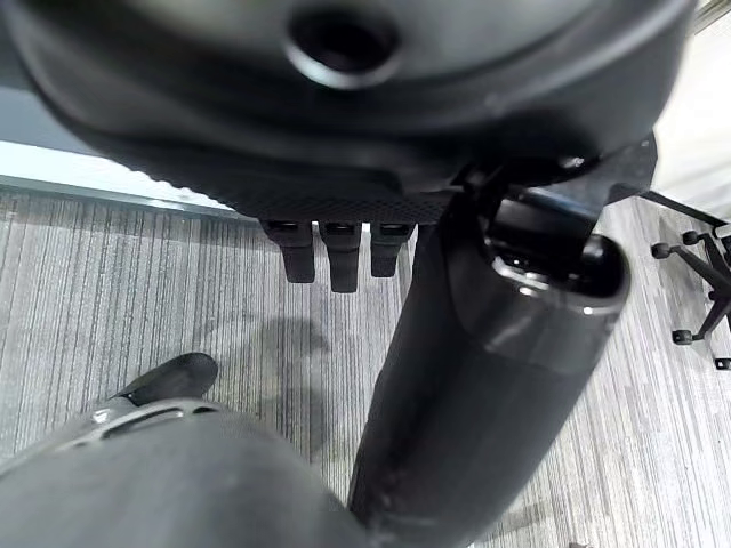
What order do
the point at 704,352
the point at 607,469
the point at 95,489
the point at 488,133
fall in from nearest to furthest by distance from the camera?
the point at 488,133 → the point at 95,489 → the point at 607,469 → the point at 704,352

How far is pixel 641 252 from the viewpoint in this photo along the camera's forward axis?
1.069m

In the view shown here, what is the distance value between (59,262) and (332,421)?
44.3cm

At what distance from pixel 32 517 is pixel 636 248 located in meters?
1.330

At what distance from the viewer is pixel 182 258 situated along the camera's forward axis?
52.6 cm

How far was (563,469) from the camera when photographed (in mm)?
745

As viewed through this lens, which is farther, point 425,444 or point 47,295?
point 47,295

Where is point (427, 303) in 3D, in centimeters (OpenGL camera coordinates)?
(0.9, -0.3, -6.6)

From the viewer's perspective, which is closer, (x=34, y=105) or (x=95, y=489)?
(x=95, y=489)

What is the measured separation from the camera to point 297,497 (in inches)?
5.39

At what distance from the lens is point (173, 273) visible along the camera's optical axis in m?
0.515

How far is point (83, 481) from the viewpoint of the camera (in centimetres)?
17.2

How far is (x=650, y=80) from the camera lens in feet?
0.152

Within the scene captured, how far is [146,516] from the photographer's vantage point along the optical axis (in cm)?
12.8

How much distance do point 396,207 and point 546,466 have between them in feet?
2.751

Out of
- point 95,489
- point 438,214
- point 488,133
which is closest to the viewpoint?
point 488,133

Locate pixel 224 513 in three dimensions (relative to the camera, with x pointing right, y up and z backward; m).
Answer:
(-0.056, -0.081, -0.124)

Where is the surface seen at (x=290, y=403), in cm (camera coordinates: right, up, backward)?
(-14.3, -18.2, -54.1)

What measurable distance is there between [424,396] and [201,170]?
5.9 centimetres

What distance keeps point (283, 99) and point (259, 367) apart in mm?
537

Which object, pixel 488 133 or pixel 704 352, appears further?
pixel 704 352

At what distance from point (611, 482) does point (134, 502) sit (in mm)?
971

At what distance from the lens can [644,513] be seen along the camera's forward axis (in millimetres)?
809
